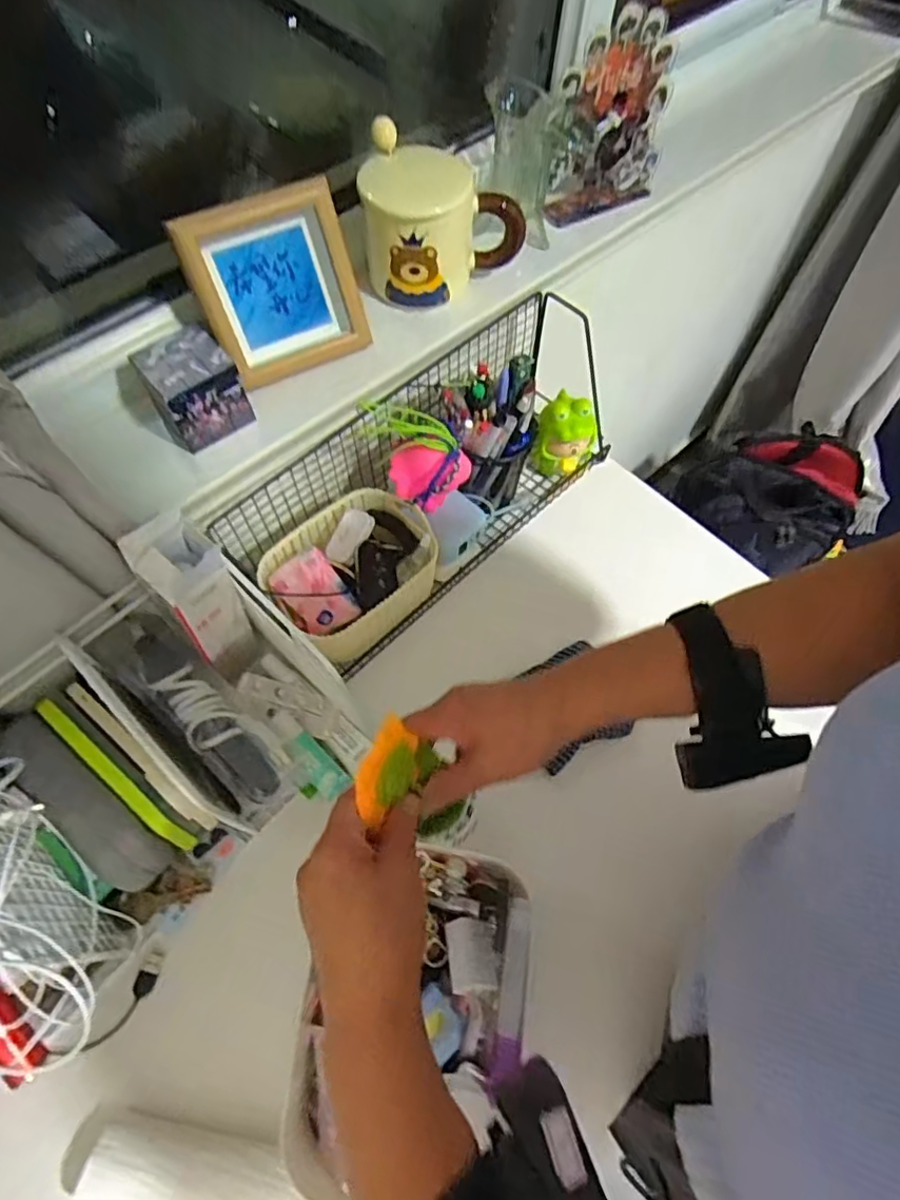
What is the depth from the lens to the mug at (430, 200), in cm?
51.9
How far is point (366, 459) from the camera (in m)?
0.526
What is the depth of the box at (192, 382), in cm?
46.2
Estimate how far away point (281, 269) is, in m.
0.459
